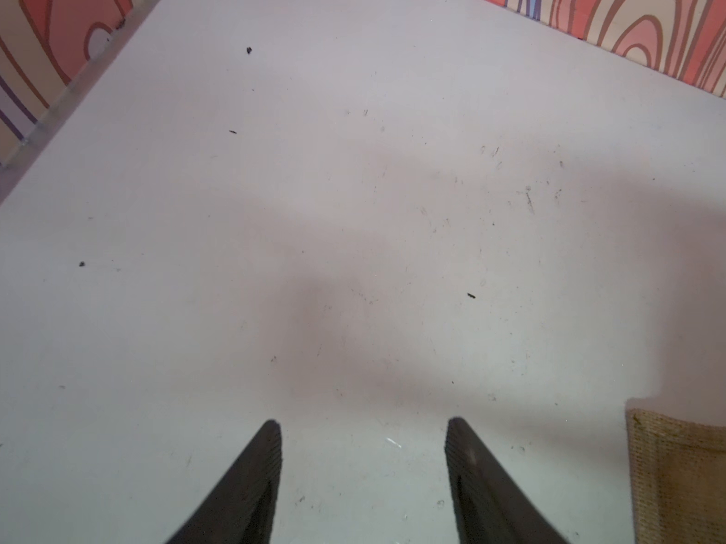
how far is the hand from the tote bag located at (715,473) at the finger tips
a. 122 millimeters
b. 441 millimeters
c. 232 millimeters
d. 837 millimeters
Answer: c
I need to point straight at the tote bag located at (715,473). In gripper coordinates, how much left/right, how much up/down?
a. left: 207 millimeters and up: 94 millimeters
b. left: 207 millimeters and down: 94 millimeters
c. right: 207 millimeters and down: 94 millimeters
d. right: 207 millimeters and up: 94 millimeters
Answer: c
